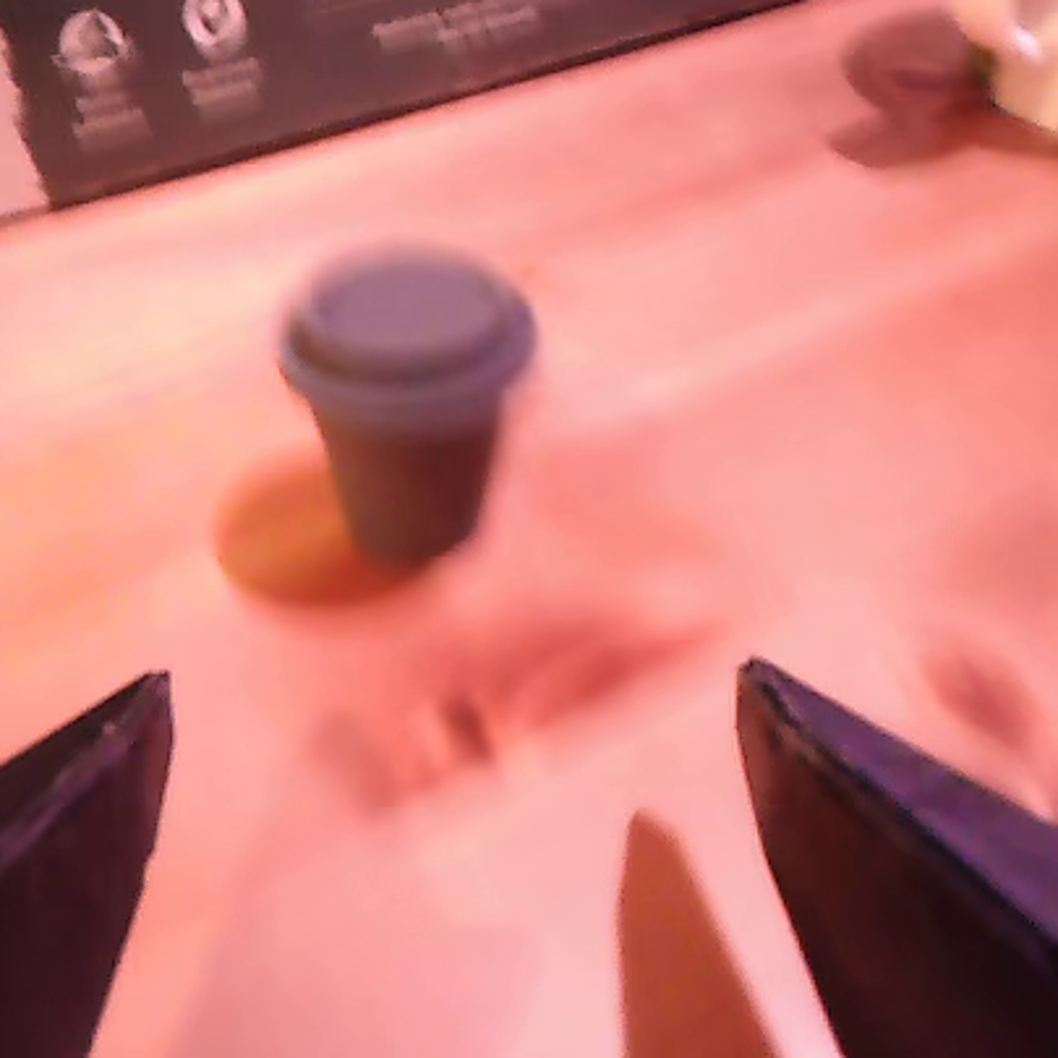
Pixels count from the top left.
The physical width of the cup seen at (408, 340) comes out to 3.0 cm.
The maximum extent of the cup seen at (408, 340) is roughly 4.2 cm.
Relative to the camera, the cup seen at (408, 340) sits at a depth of 14.9 cm.
